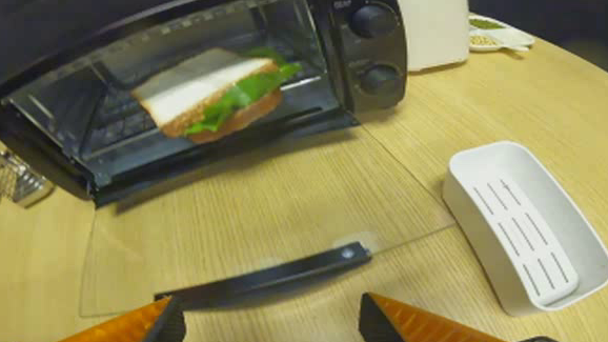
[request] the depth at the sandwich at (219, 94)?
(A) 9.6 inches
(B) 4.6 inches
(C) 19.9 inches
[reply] A
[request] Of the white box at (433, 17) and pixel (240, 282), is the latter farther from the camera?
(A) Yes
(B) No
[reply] B
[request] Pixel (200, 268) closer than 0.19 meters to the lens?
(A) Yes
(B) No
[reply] B
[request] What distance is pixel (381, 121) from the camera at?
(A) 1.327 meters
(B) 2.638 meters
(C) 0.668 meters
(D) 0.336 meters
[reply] D
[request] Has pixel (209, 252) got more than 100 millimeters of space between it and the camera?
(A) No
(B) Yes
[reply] B
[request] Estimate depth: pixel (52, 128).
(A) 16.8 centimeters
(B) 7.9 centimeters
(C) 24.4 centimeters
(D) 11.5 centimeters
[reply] C
